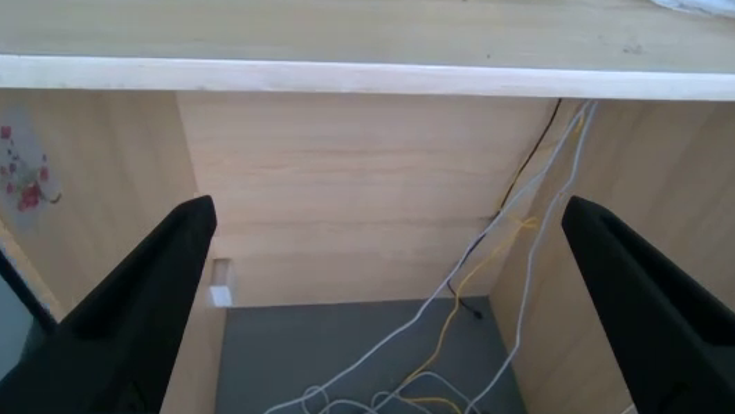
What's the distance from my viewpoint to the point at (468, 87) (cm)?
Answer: 28 cm
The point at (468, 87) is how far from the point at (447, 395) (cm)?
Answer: 95 cm
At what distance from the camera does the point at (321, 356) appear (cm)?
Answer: 110 cm
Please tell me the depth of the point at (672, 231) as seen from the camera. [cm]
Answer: 67 cm
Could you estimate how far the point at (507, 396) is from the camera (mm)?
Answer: 1080 mm
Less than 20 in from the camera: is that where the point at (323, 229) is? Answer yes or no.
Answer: no
